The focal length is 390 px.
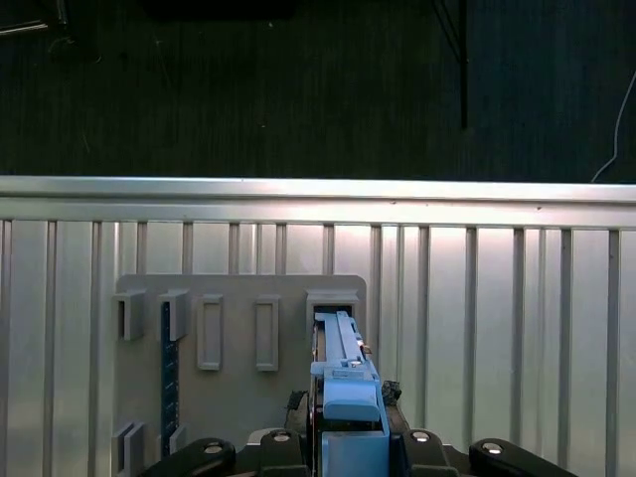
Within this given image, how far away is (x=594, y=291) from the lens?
1.073 ft

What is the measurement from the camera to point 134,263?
330mm

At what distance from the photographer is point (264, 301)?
0.313 m

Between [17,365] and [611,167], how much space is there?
1.427 metres

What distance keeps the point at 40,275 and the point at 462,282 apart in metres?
0.358

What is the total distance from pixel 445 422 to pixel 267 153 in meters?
0.957

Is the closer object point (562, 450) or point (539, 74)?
point (562, 450)

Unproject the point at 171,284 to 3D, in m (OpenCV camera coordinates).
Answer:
(-0.121, 0.034, 0.322)

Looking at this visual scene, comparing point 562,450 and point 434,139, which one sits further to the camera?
point 434,139

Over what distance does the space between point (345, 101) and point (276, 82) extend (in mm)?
209

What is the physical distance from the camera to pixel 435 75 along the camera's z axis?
114.2 centimetres

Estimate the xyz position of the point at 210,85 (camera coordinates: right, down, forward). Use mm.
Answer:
(-319, -464, 1157)

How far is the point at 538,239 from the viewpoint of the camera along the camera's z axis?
32.8 cm

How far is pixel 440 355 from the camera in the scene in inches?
12.94

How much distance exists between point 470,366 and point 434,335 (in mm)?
40

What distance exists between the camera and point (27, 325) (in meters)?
0.332

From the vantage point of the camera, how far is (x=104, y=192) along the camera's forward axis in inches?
13.00

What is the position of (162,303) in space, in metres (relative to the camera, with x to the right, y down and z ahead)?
(-0.118, 0.046, 0.298)

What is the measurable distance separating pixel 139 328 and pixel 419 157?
3.252 ft

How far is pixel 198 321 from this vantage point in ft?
1.026
